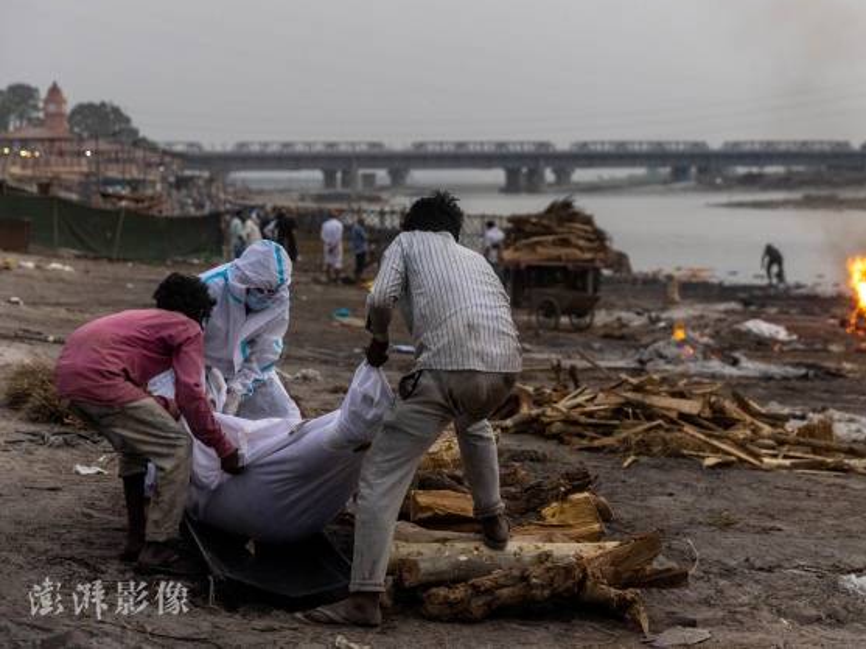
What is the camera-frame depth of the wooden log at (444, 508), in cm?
685.9
